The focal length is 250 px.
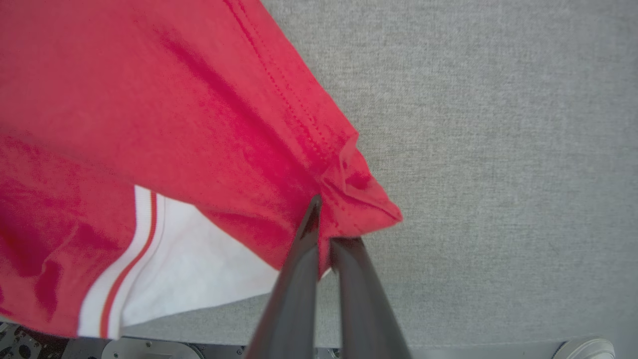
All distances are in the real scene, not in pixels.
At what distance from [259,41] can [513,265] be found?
0.614 ft

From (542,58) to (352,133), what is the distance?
0.367 feet

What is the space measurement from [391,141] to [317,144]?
0.039 m

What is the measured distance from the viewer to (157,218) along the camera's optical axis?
0.135m

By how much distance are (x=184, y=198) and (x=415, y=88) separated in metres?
0.135

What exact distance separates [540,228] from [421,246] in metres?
0.070

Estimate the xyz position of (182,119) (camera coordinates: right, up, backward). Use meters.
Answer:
(-0.071, 0.031, -0.126)

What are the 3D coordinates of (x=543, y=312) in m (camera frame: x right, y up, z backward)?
(0.138, -0.082, -0.142)

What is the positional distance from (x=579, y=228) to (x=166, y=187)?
0.772ft

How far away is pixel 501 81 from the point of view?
0.127m

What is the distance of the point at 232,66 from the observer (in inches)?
4.65

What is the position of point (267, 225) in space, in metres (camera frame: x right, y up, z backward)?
(-0.026, -0.024, -0.128)

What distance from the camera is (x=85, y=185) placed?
133mm

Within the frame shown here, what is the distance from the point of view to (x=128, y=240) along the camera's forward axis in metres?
0.135

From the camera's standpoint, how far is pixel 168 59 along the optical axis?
0.122 m

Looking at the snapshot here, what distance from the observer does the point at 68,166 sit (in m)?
0.128

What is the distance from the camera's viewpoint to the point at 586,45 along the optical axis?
0.127 metres

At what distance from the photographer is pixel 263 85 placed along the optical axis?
0.121 m
